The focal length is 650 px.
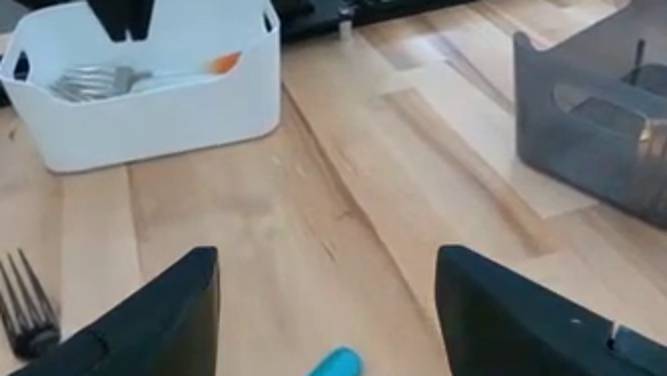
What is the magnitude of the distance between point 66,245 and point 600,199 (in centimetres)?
32.4

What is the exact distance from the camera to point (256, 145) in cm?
46.9

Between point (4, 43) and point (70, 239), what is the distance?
36.7cm

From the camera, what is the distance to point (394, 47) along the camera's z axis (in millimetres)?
578

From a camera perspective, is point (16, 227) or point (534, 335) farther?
point (16, 227)

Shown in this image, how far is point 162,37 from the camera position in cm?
51.3

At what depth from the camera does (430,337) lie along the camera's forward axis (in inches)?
12.68

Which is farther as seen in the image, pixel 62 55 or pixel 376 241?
pixel 62 55

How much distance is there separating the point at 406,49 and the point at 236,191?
0.234 metres

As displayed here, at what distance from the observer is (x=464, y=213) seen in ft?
1.295

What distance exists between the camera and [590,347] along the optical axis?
0.242 ft

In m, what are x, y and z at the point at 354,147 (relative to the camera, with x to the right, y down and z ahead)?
(0.014, -0.029, 0.458)

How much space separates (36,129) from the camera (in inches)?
16.62

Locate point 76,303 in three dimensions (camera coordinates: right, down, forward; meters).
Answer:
(-0.143, 0.064, 0.351)

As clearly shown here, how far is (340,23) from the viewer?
1.951ft

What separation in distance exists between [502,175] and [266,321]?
183mm

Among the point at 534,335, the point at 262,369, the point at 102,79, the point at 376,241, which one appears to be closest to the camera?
the point at 534,335
